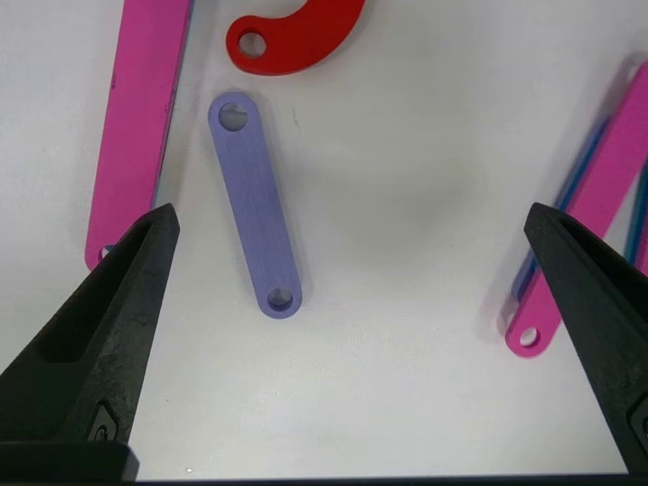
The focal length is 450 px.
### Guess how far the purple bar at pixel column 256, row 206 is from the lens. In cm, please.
16.8 cm.

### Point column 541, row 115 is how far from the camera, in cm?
17.9 cm.

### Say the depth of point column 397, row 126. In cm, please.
17.3 cm.

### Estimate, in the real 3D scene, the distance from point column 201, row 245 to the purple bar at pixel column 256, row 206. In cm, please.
2.7 cm.

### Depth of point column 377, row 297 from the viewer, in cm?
18.8 cm.

